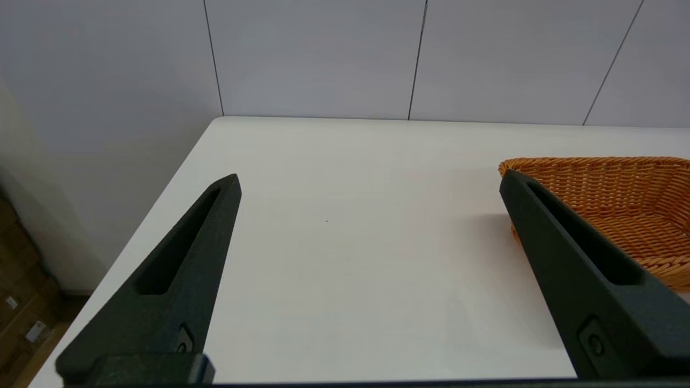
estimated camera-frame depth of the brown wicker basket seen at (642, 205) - 19.6 inches
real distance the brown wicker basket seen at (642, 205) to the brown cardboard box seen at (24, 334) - 55.6 inches
